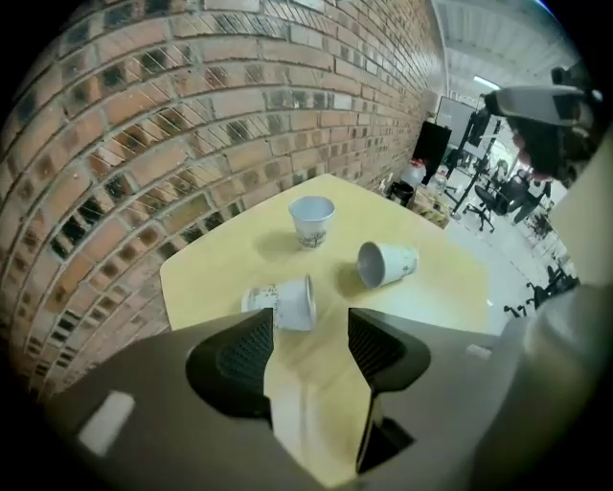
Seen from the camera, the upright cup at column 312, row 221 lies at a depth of 217 millimetres.
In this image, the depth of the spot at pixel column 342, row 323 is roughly 193 millimetres.
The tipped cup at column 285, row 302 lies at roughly 158 millimetres from the camera.
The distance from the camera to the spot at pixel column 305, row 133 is 371 millimetres.
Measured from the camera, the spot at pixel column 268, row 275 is 249 millimetres away.
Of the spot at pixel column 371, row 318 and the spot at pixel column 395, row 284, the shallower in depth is the spot at pixel column 371, row 318.
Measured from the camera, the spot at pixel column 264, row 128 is 285 millimetres away.
